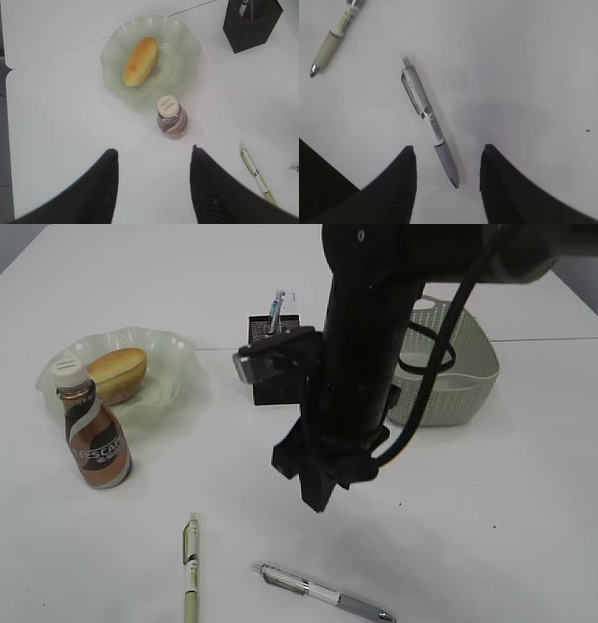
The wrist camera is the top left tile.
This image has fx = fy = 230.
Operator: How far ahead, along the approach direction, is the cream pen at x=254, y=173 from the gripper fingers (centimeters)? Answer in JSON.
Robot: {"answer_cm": 25.9}
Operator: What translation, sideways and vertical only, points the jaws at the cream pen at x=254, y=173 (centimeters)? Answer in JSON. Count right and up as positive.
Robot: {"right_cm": 19.3, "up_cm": -20.5}
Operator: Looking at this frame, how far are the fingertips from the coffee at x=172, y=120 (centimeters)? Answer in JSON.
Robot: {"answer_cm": 24.6}
